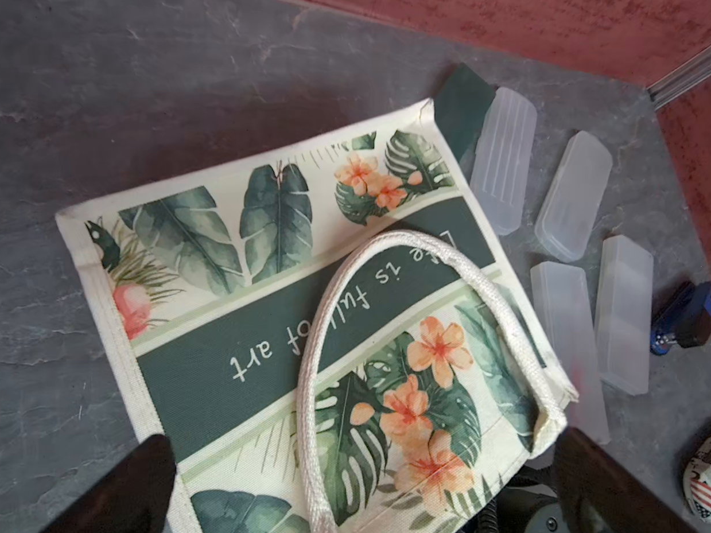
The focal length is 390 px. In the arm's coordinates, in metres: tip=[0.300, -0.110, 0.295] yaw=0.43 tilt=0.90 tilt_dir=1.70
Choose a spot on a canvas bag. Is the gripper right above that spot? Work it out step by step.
Canvas bag: at (209, 254)
Where the gripper would land: (272, 417)
Error right in the image ≈ -0.048 m
Error up in the image ≈ 0.094 m
Image right, in the arm's axes = (cos(yaw), sin(yaw)) = (cos(0.43), sin(0.43)) = (0.909, 0.417)
Image up, in the arm's axes = (-sin(yaw), cos(yaw)) = (-0.417, 0.909)
Move = error right × image right + error up × image up = -0.048 × (0.909, 0.417) + 0.094 × (-0.417, 0.909) = (-0.083, 0.065) m
Target = tip + move = (0.300, -0.110) + (-0.083, 0.065) = (0.217, -0.045) m
Length of the move = √((-0.083)² + 0.065²) = 0.105 m
Lined up (within 0.02 m)? 0.105 ≥ 0.02, so no
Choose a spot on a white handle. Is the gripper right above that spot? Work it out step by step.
White handle: at (313, 476)
Where the gripper would land: (272, 417)
Error right in the image ≈ 0.024 m
Error up in the image ≈ -0.030 m
Image right, in the arm's axes = (cos(yaw), sin(yaw)) = (cos(0.43), sin(0.43)) = (0.909, 0.417)
Image up, in the arm's axes = (-sin(yaw), cos(yaw)) = (-0.417, 0.909)
Move = error right × image right + error up × image up = 0.024 × (0.909, 0.417) + (-0.030) × (-0.417, 0.909) = (0.034, -0.017) m
Target = tip + move = (0.300, -0.110) + (0.034, -0.017) = (0.334, -0.127) m
Length of the move = √(0.034² + (-0.017)²) = 0.038 m
Lined up (within 0.02 m)? 0.038 ≥ 0.02, so no
